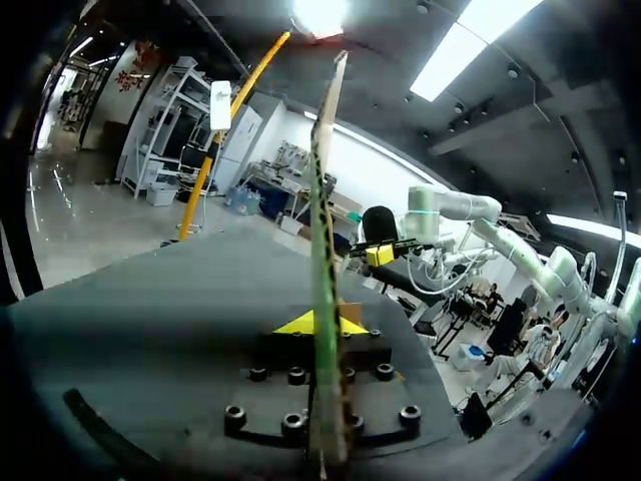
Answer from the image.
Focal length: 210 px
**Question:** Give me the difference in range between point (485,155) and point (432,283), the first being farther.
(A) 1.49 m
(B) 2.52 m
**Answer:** (A)

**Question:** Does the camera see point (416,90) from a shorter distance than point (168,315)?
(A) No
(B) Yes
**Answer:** (A)

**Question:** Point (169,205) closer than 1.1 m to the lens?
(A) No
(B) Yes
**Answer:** (A)

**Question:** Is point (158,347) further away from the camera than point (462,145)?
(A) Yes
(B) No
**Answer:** (B)

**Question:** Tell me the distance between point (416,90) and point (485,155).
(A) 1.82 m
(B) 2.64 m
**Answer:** (B)

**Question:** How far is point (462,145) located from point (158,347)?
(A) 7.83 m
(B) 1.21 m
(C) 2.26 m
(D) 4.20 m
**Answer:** (D)

